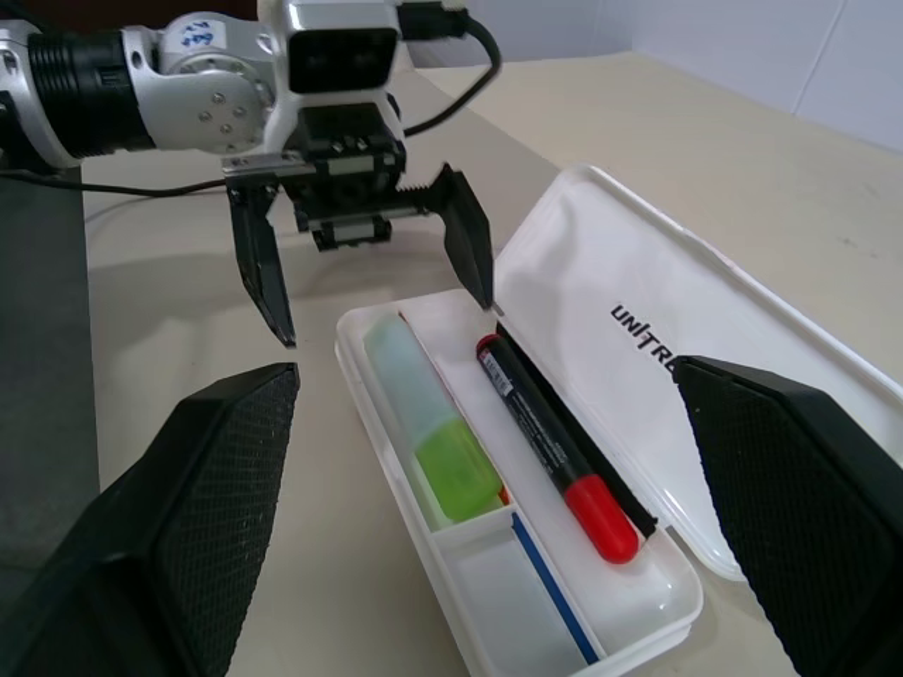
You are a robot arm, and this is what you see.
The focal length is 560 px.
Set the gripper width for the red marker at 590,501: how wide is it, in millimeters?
16 millimeters

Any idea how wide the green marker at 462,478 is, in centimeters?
2.8 centimeters

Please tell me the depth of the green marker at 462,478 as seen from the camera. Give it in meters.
0.238 meters

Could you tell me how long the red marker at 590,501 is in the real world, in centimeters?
12.5 centimeters

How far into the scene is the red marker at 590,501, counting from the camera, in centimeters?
22.5 centimeters

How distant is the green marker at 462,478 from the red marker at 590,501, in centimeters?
5.4 centimeters

